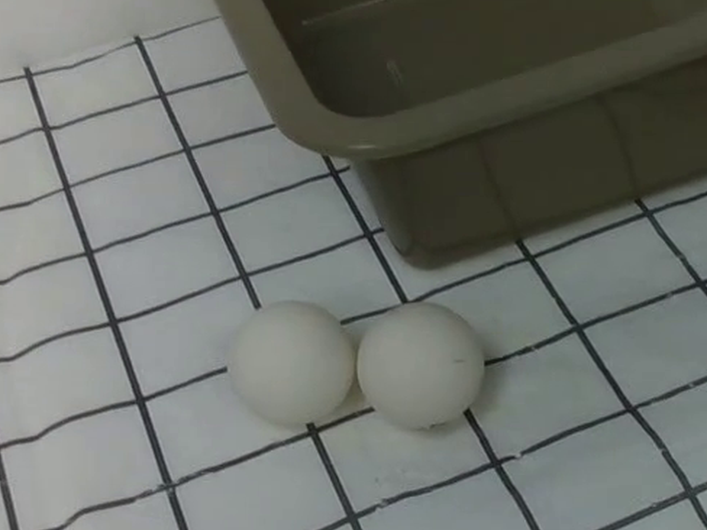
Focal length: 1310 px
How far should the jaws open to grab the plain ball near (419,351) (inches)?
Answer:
~1.6 inches
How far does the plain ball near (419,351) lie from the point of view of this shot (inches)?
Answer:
~16.0 inches
